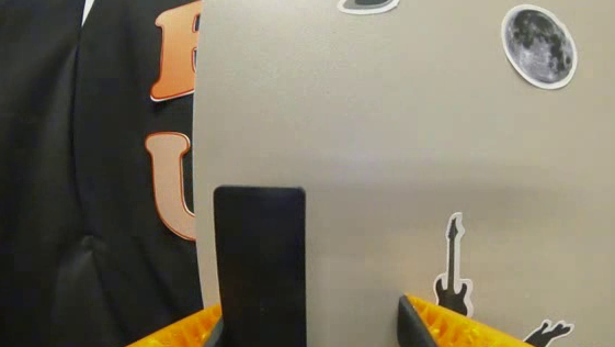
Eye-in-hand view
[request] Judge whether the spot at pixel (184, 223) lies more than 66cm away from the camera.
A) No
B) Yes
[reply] B) Yes
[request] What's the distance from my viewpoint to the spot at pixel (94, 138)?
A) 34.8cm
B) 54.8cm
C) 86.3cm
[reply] C) 86.3cm
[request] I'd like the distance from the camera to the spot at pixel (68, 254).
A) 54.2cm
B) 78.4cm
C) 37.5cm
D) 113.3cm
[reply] B) 78.4cm
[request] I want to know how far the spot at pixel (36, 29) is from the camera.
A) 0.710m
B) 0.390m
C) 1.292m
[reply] A) 0.710m
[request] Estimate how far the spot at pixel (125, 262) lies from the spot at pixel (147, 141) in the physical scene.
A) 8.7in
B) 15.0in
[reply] B) 15.0in
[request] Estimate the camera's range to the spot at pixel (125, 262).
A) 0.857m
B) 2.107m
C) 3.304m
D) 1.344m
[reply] A) 0.857m
